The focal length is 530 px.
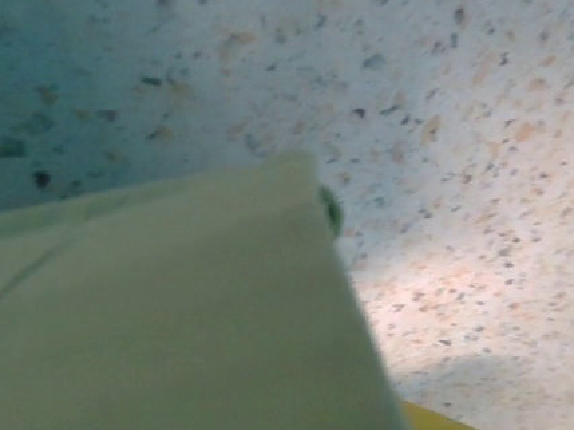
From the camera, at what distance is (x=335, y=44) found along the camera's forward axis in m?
0.072

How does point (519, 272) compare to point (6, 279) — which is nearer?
point (6, 279)

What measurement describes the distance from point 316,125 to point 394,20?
0.019 m

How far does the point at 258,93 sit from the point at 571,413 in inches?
9.03

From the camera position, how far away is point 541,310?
155 mm

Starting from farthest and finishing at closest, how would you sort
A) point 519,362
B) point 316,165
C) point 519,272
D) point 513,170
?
point 519,362 > point 519,272 > point 513,170 > point 316,165

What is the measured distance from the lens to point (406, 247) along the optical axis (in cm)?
10.8

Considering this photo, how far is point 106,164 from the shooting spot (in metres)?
0.068

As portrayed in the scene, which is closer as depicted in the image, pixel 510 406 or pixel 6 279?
pixel 6 279

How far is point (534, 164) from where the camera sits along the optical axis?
0.110 meters

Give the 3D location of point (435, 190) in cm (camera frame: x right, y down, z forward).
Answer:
(2.8, -0.5, 10.1)

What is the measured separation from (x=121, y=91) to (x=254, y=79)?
0.059 feet

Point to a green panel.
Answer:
(99, 361)

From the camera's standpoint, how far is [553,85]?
0.320 ft

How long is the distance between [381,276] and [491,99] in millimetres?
41

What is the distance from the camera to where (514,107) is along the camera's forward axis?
0.097m

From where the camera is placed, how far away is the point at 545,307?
15.6 cm

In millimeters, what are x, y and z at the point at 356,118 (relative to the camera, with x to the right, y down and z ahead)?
(11, -15, 82)
